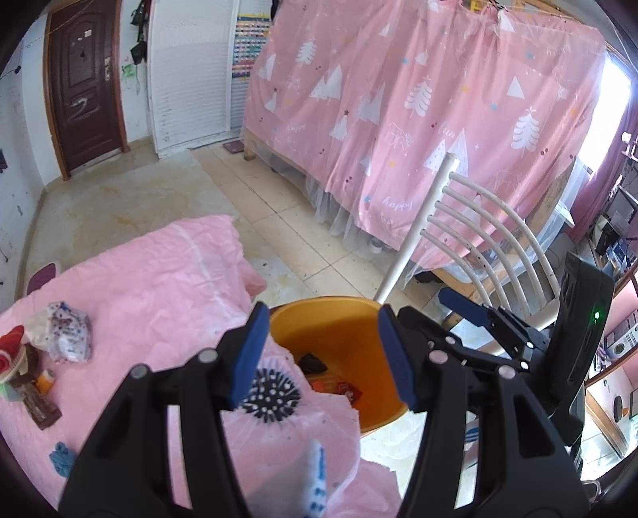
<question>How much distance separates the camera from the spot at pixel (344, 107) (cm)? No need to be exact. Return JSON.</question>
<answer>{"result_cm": 111}</answer>
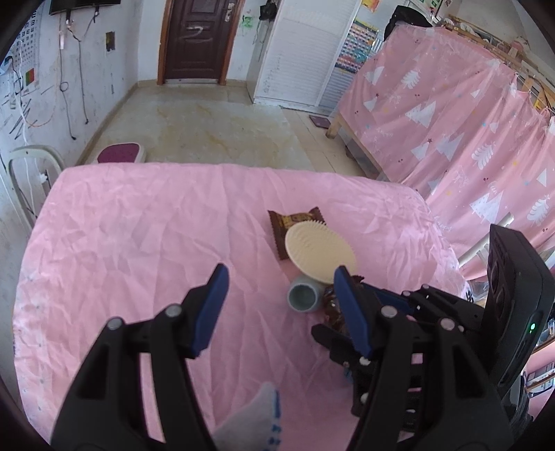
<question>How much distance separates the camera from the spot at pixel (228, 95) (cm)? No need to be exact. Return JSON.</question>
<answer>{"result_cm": 208}</answer>
